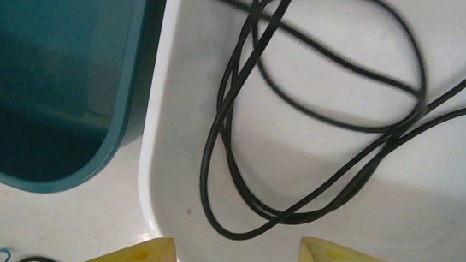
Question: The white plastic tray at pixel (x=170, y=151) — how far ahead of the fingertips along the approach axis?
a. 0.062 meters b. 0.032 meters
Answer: a

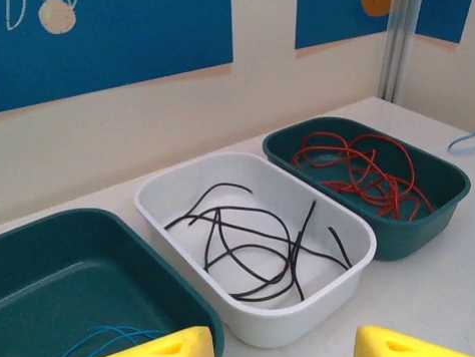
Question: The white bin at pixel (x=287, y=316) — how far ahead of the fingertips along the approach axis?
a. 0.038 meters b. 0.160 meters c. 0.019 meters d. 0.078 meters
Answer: b

